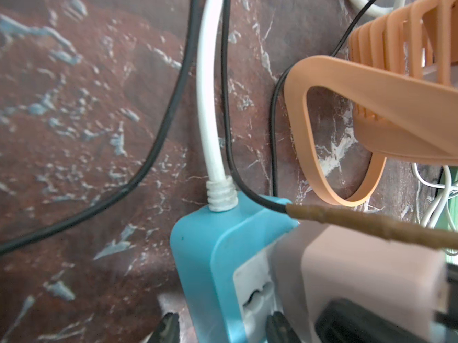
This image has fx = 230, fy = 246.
Question: Give the sideways, vertical and forward/back distances from the fingertips to the light blue power strip at pixel (214, 240). (in m)
Answer: 0.002 m left, 0.038 m up and 0.002 m forward in the hand's frame.

